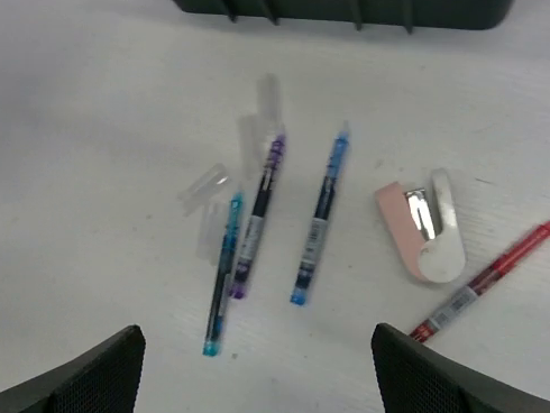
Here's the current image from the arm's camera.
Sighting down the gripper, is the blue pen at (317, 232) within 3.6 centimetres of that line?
no
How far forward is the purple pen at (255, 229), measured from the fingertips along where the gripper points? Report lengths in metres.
0.131 metres
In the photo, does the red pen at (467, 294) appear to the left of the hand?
no
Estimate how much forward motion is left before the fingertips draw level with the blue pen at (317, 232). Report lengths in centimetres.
12.0 centimetres
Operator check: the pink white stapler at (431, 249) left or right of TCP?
right
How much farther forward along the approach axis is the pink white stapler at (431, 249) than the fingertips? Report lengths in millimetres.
85 millimetres
